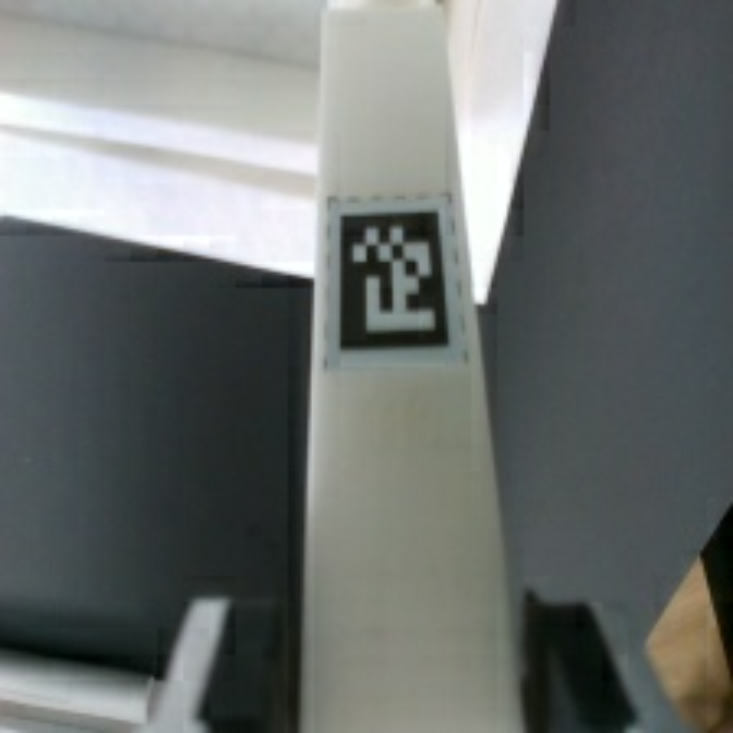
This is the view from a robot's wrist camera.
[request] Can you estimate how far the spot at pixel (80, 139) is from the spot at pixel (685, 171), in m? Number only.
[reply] 0.218
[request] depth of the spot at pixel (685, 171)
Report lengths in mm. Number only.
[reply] 200
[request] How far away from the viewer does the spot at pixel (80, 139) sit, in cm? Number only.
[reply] 16.8
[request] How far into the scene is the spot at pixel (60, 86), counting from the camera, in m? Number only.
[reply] 0.166
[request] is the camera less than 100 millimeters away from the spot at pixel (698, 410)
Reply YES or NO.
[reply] NO
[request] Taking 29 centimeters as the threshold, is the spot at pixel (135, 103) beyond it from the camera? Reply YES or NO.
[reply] NO
